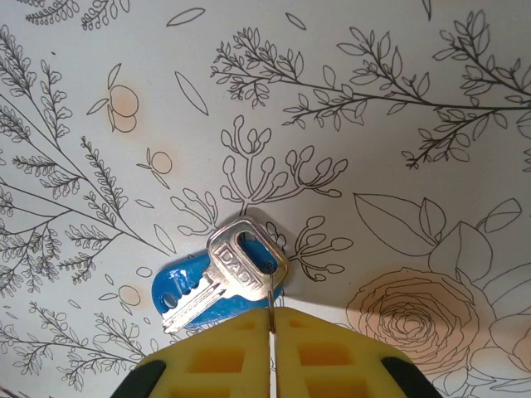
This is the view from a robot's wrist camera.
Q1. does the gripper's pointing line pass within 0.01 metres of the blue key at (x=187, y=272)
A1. no

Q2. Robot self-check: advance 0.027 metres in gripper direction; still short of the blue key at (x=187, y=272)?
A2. no

